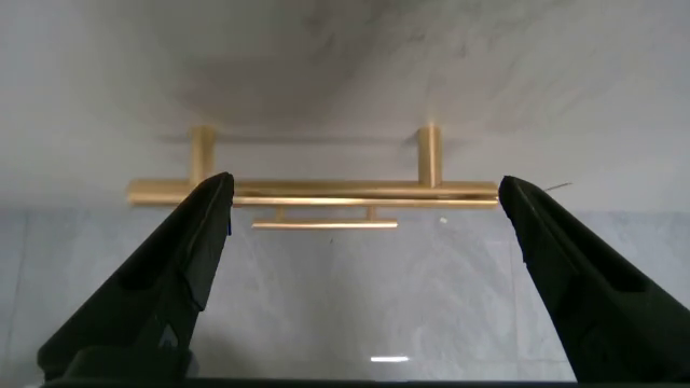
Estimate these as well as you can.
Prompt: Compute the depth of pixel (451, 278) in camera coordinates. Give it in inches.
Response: 22.4

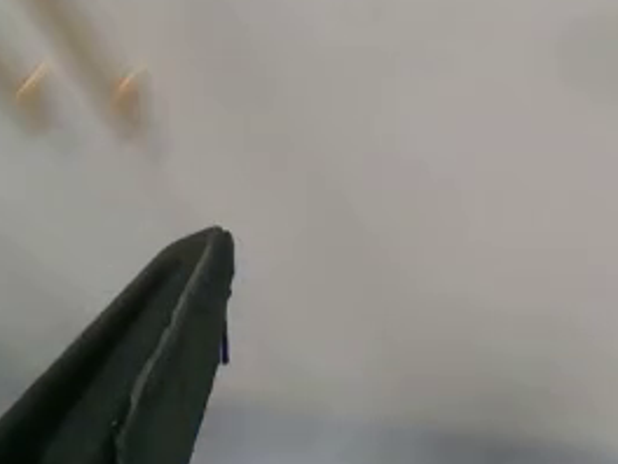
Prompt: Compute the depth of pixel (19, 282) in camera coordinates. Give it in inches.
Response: 34.1

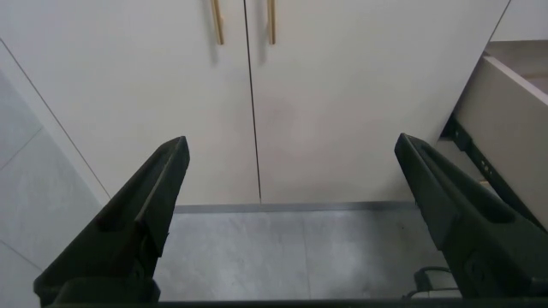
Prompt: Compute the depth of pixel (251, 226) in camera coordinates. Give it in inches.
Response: 32.3

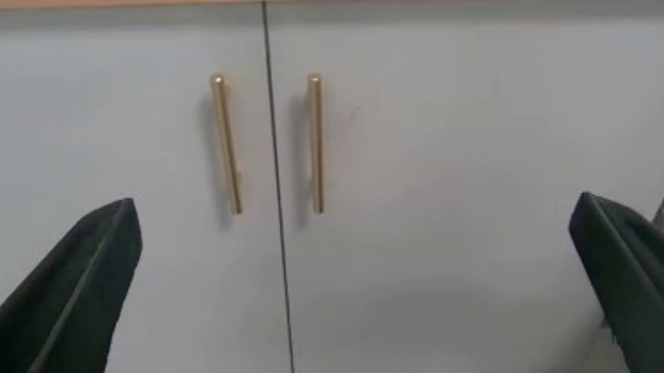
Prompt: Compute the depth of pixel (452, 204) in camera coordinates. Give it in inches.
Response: 24.1

